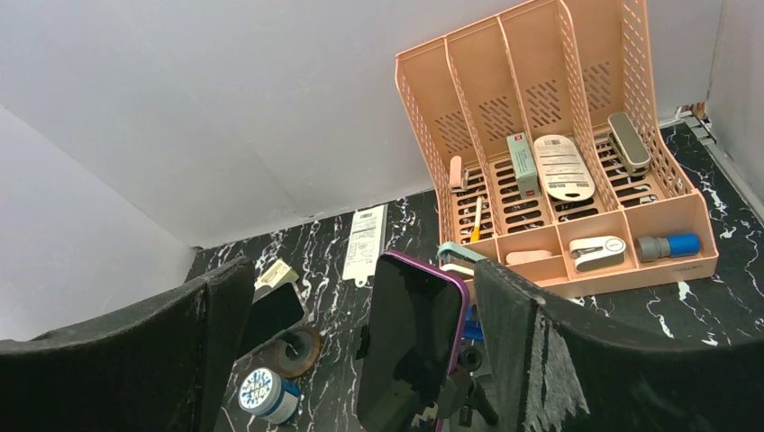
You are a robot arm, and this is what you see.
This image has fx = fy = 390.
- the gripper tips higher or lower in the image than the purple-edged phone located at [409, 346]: Higher.
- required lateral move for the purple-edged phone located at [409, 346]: Right.
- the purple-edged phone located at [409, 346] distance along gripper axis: 0.7 in.
